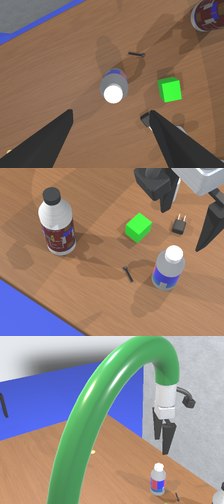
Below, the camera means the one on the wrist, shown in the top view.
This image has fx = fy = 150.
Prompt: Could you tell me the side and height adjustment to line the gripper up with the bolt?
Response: Right by 57 millimeters; up by 55 millimeters

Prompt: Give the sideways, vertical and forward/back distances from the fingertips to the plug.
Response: Right by 81 millimeters; down by 96 millimeters; forward by 173 millimeters

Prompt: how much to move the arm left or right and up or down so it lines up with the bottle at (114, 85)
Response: Right by 4 millimeters; up by 12 millimeters

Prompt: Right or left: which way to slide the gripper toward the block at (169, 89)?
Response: Right

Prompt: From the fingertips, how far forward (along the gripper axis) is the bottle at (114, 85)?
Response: 80 millimeters

